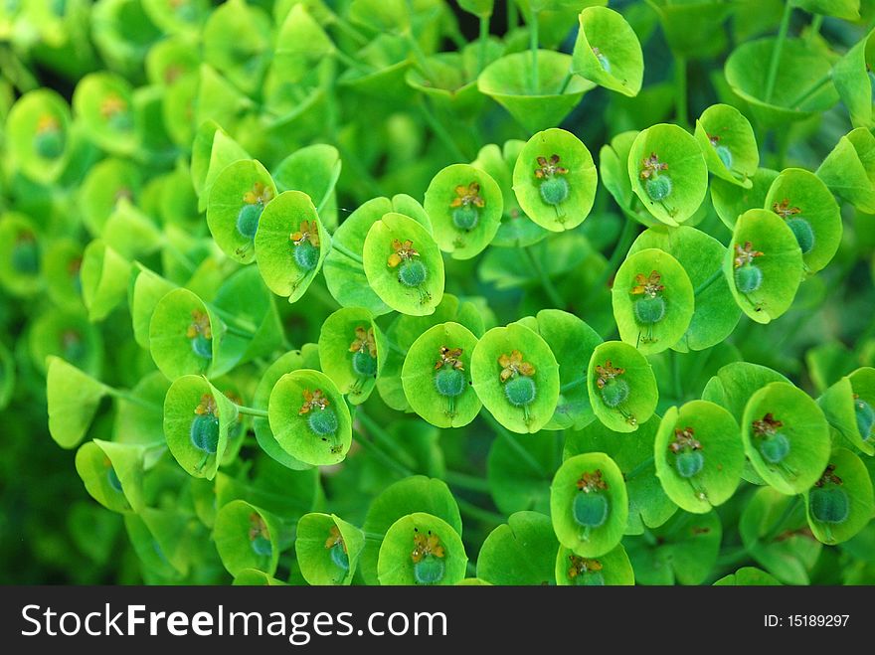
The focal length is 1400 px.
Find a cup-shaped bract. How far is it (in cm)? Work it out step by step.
Position in the image: (701, 279)
Edges: (674, 228), (722, 341)
Span in pixels = √((722 - 674)² + (341 - 228)²) = 123 px
Physical span ≈ 2.4 cm
Distance from the camera = focal length · physical span / span in pixels = 1400 · 2.4 / 123 = 27.3 cm
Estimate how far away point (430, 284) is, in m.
0.269
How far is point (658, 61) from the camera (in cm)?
37.9
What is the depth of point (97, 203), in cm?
37.3
